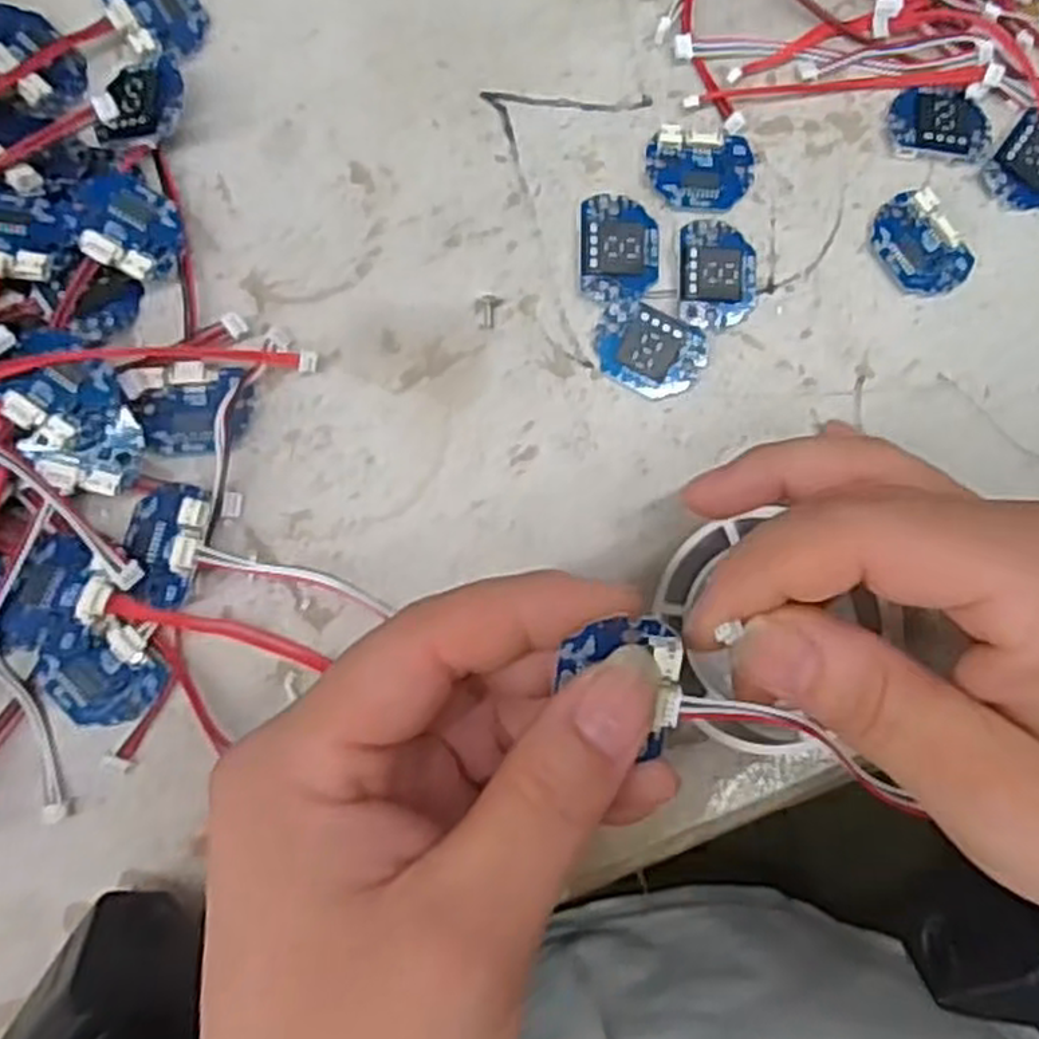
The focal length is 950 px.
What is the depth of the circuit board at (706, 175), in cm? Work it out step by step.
Edge pixels: (644, 166), (755, 166)
Real span ~ 3.0 cm
Apparent span = 755 - 644 = 111 px
Distance = focal length * real span / apparent span = 950 * 3.0 / 111 = 25.7 cm
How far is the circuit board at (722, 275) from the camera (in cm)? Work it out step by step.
Edge pixels: (717, 219), (717, 331)
Real span ~ 3.0 cm
Apparent span = 331 - 219 = 112 px
Distance = focal length * real span / apparent span = 950 * 3.0 / 112 = 25.4 cm
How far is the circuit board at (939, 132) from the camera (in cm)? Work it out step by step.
Edge pixels: (887, 127), (990, 127)
Real span ~ 2.9 cm
Apparent span = 990 - 887 = 103 px
Distance = focal length * real span / apparent span = 950 * 2.9 / 103 = 26.7 cm
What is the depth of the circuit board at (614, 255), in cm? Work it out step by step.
Edge pixels: (607, 194), (607, 303)
Real span ~ 2.9 cm
Apparent span = 303 - 194 = 109 px
Distance = focal length * real span / apparent span = 950 * 2.9 / 109 = 25.3 cm
